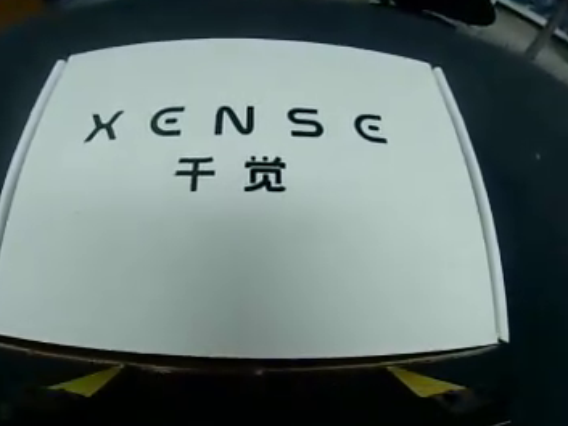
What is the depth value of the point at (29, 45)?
About 211 mm.
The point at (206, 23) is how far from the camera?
About 224 mm.
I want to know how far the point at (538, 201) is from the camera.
About 192 mm.
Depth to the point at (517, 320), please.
About 155 mm.
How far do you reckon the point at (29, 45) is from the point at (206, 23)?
About 164 mm.
